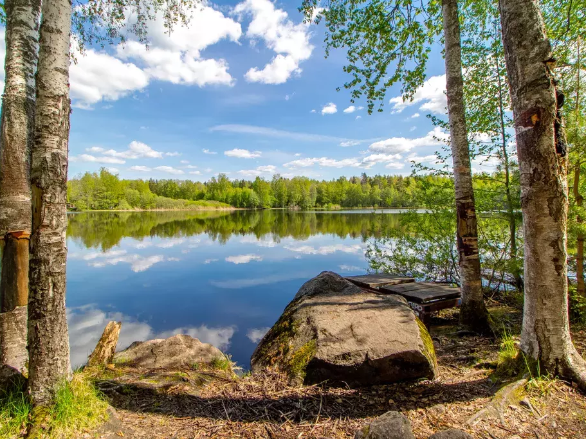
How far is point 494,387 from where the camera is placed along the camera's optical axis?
3251 mm

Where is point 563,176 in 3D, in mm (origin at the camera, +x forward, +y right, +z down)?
(3039, 2608, -415)

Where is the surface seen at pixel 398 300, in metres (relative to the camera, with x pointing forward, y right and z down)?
(5.11, 1.73, 1.34)

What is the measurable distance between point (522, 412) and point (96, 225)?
43.3 metres

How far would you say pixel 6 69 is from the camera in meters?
2.90

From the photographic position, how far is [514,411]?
2.73m

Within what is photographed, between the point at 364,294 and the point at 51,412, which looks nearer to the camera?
the point at 51,412

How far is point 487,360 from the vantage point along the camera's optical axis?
4111mm

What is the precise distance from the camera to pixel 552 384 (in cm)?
300

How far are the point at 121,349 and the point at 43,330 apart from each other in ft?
14.9

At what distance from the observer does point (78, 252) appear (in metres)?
18.5

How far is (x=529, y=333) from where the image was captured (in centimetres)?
330

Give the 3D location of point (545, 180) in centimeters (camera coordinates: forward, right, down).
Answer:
(301, 242, -37)

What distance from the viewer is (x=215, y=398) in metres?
3.26

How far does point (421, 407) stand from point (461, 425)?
17.3 inches

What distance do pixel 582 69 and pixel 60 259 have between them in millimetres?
8946

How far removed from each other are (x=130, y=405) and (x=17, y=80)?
3.39 meters

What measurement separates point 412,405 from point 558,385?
1.37 m

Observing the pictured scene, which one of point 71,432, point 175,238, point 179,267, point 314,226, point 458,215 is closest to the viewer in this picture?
point 71,432

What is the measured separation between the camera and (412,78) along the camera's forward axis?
25.9 ft

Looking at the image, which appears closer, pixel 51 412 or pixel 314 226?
pixel 51 412

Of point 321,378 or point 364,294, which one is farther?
point 364,294

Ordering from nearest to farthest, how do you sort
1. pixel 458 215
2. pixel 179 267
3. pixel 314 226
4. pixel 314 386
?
pixel 314 386 < pixel 458 215 < pixel 179 267 < pixel 314 226
